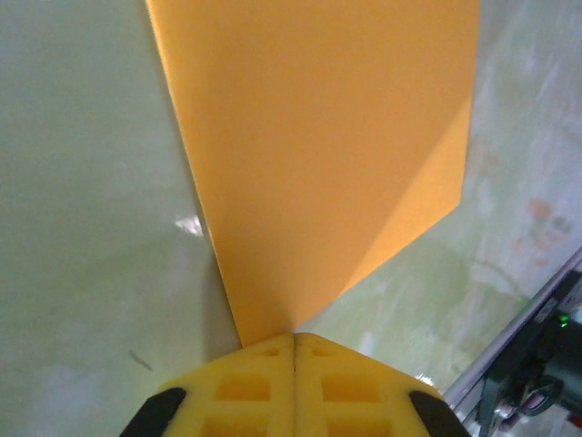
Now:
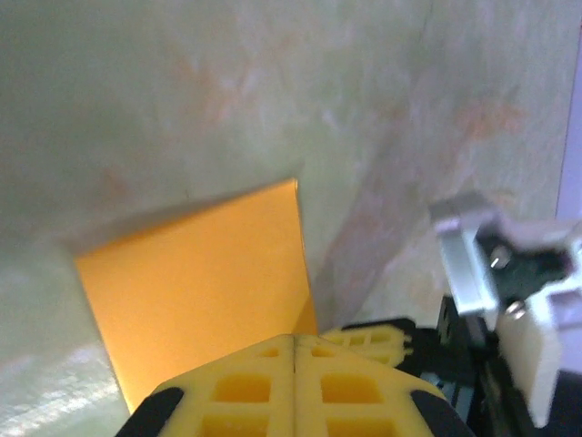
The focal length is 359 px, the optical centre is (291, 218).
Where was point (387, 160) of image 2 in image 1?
out of view
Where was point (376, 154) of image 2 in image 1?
out of view
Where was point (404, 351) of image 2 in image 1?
out of view
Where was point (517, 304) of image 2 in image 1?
out of view
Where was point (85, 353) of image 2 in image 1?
out of view
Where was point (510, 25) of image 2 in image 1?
out of view
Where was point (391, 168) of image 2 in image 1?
out of view
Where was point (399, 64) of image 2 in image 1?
out of view
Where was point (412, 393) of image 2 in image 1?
on the gripper
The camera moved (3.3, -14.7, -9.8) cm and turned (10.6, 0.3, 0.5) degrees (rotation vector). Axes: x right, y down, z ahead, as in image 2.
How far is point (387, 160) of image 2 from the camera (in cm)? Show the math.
Match in image 1: out of view, so can't triangulate
Depth ≈ 22.0 cm
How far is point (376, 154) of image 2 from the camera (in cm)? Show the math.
Match in image 1: out of view, so can't triangulate
Depth ≈ 21.1 cm
